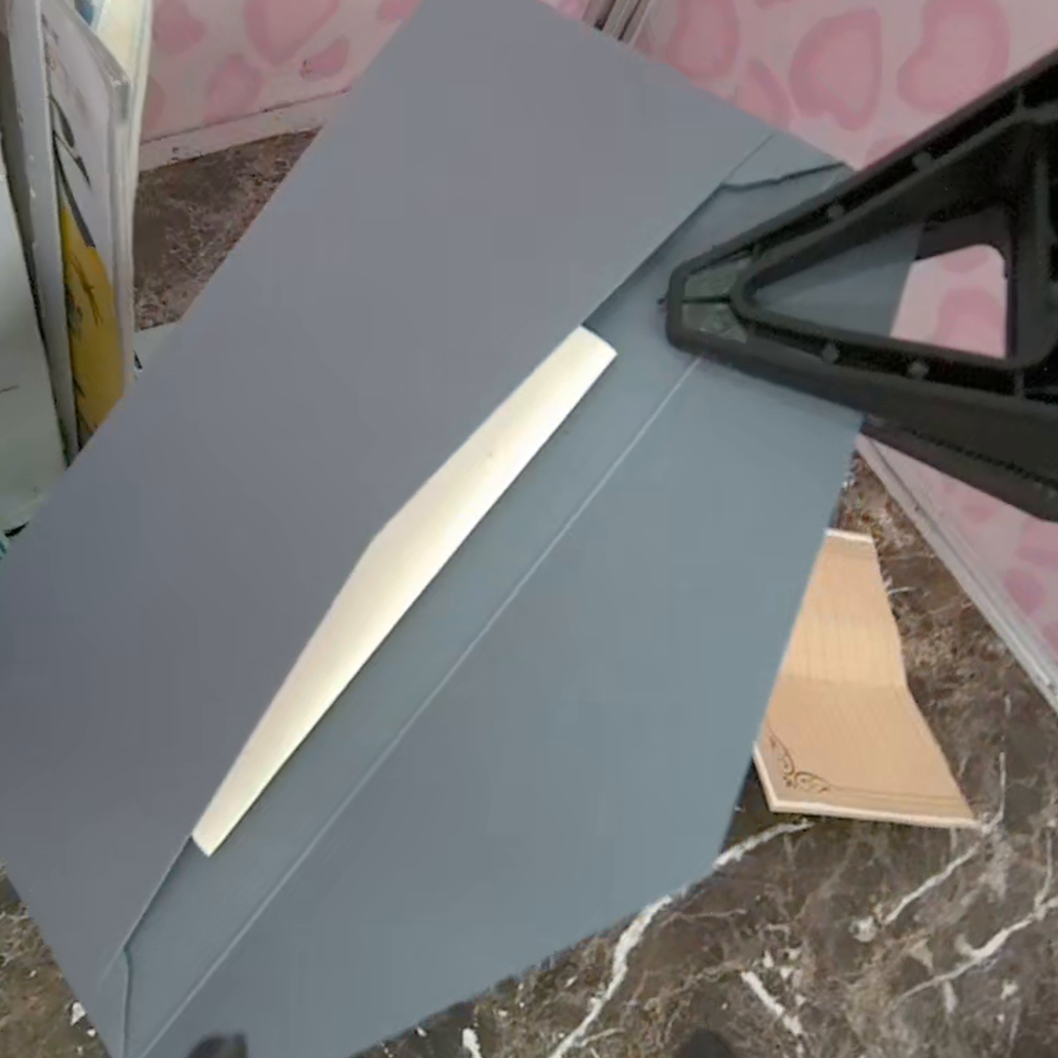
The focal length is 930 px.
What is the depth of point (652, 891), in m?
0.16
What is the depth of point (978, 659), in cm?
60.1
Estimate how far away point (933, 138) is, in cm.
15.8
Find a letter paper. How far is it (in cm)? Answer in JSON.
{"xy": [415, 577], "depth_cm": 18.3}
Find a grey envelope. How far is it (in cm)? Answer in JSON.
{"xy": [241, 419], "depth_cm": 20.5}
